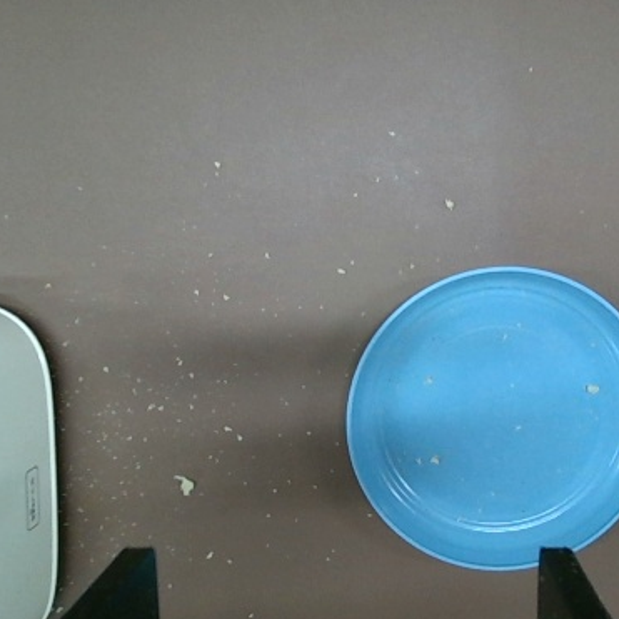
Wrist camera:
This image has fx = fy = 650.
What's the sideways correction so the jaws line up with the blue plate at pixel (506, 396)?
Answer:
My estimate is 3.4 in to the right.
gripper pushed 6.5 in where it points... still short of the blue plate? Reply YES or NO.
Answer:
YES
